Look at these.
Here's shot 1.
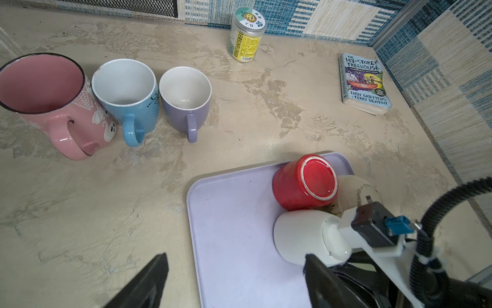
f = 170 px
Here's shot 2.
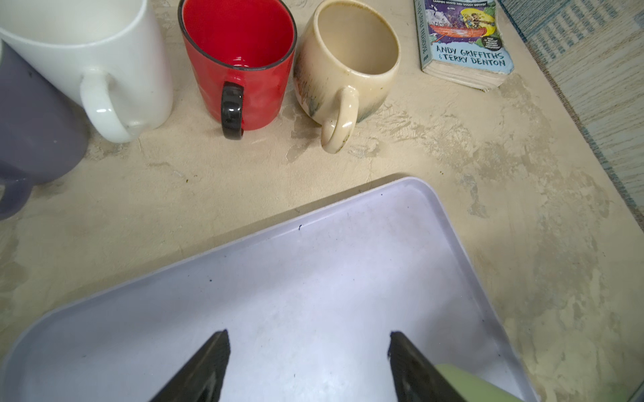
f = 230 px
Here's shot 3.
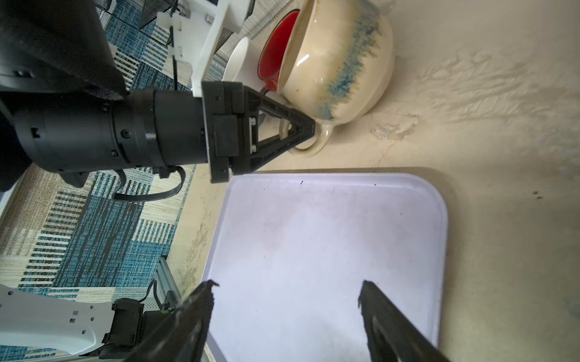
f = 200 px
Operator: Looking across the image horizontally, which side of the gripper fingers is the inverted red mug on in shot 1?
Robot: right
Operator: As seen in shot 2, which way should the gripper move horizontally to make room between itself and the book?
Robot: left
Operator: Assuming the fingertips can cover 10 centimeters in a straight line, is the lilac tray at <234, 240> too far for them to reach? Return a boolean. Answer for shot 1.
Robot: true
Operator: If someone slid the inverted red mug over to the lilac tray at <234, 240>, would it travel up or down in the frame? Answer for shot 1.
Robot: down
